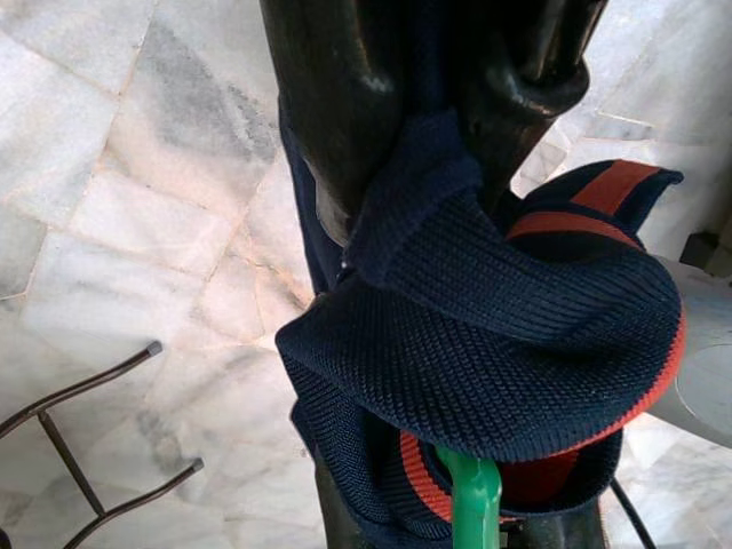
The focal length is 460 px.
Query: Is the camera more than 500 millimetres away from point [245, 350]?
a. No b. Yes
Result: b
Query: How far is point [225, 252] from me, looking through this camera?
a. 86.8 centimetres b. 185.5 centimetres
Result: a
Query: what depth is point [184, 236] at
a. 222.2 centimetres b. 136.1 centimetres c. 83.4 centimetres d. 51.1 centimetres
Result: c
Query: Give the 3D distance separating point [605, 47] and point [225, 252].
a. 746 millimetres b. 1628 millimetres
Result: a
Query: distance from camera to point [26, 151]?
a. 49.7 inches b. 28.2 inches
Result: b
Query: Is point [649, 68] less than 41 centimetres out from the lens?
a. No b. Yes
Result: a
